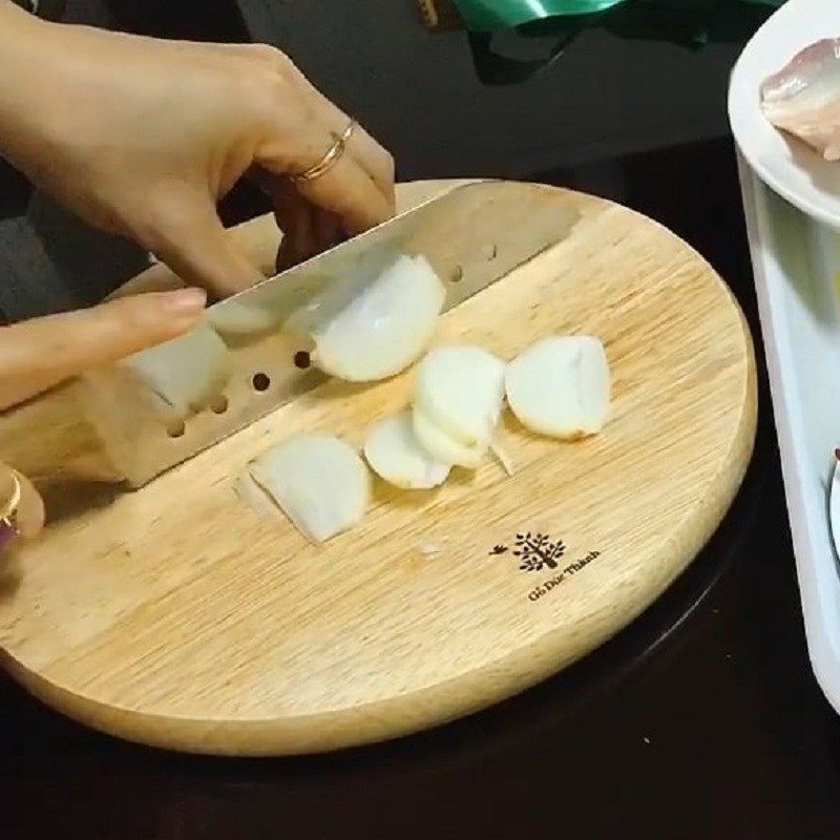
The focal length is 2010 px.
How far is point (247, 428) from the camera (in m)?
0.667
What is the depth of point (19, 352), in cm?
58.4
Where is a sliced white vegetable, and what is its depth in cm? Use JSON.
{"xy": [381, 323], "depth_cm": 65.8}
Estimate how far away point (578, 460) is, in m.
0.625
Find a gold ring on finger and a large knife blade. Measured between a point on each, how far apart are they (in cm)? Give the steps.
Gold ring on finger: at (328, 158), depth ≈ 66.0 cm
Large knife blade: at (259, 311), depth ≈ 63.3 cm
Offset in the image plane ≈ 5.6 cm
Depth offset = 66.0 - 63.3 = 2.7 cm
Distance = √(offset in the image plane² + depth offset²) = √(5.6² + 2.7²) = 6.2 cm
